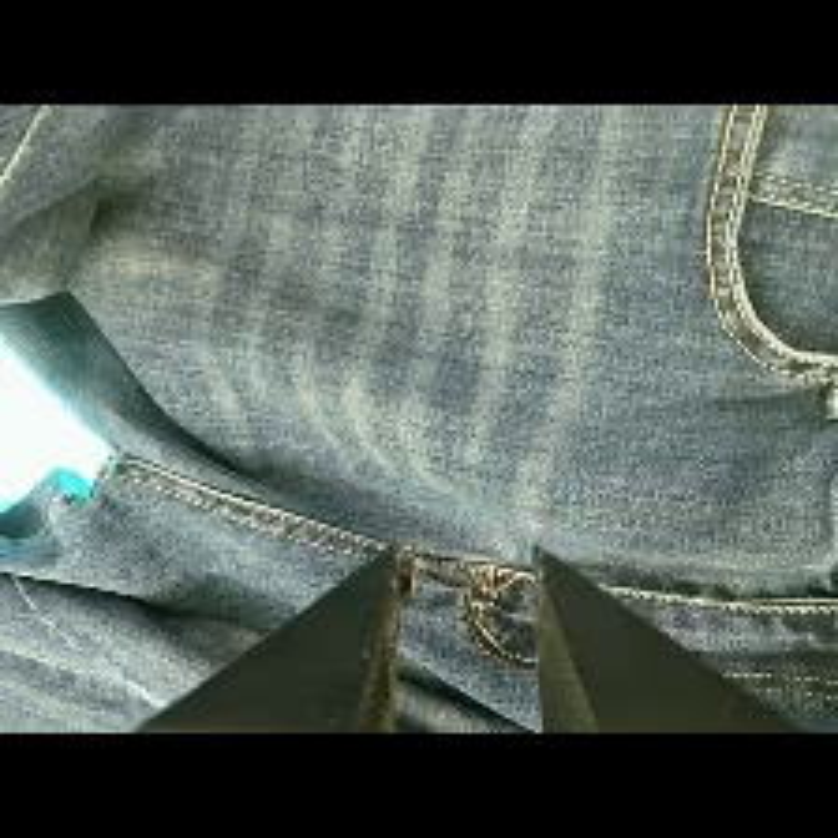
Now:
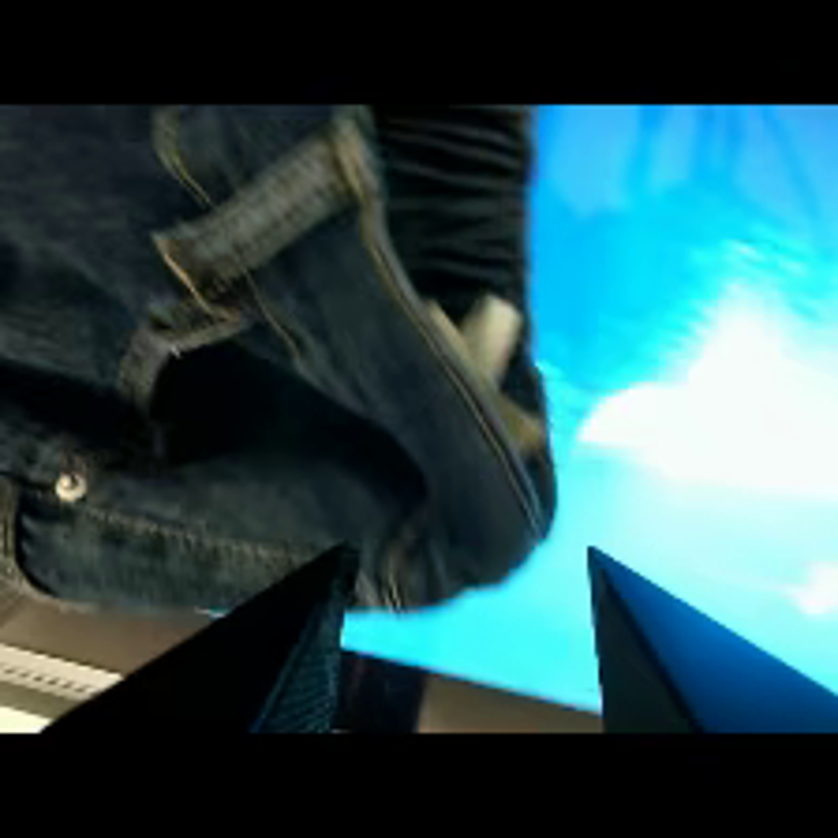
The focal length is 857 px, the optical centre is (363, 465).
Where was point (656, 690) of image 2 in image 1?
on the gripper
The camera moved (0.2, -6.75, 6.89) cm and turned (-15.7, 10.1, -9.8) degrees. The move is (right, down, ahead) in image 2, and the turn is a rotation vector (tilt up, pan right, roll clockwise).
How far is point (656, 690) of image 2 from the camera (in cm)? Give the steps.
In image 1: it moves with the camera, so can't triangulate
Estimated depth ~ 12.5 cm
